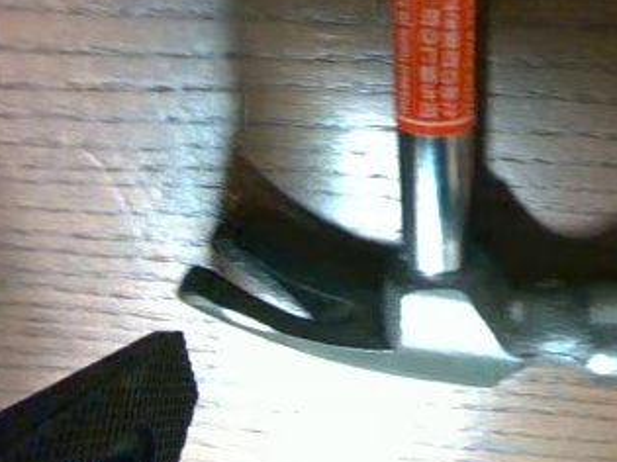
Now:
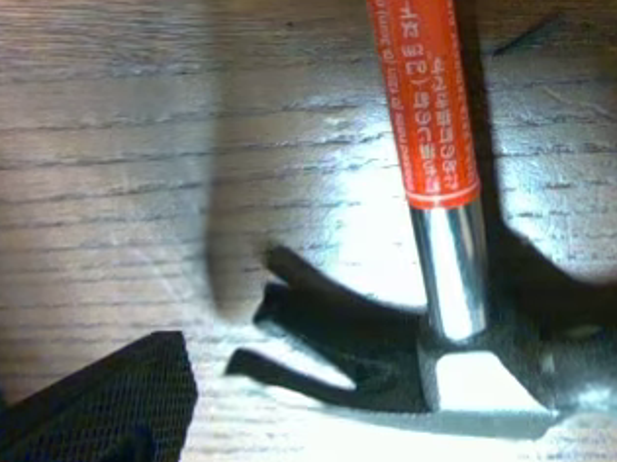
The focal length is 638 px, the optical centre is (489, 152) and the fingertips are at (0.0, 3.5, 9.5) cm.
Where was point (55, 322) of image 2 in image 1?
out of view
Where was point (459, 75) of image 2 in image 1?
out of view
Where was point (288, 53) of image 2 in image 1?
out of view
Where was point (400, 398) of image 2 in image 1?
[357, 333]
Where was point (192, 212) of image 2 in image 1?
[158, 118]
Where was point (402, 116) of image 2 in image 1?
[407, 33]
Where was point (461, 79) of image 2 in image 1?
[473, 3]
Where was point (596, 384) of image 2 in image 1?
[561, 335]
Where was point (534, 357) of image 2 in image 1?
[503, 302]
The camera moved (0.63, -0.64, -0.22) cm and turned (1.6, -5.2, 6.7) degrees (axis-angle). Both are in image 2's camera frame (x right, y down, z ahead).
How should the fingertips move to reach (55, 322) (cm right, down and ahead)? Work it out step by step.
In image 1: out of view, so can't triangulate
Estimated depth ≈ 11.0 cm
Right of the camera = (x - centre x) * depth / focal length = (55 - 489) * 11.0 / 638 = -7.5 cm
Down from the camera = (y - centre y) * depth / focal length = (322 - 152) * 11.0 / 638 = 2.9 cm
Offset = (right, down, depth) - fingertips = (-7.5, 2.9, 11.0) - (0.0, 3.5, 9.5) = (-7.5, -0.6, 1.5) cm
Would closing now pinch that exact spot? no
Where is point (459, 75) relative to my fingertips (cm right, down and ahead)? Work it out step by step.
In image 1: out of view, so can't triangulate
Estimated depth ≈ 7.7 cm
Right of the camera = (x - centre x) * depth / focal length = (459 - 489) * 7.7 / 638 = -0.4 cm
Down from the camera = (y - centre y) * depth / focal length = (75 - 152) * 7.7 / 638 = -0.9 cm
Offset = (right, down, depth) - fingertips = (-0.4, -0.9, 7.7) - (0.0, 3.5, 9.5) = (-0.4, -4.4, -1.8) cm
Would closing now pinch that exact spot? no
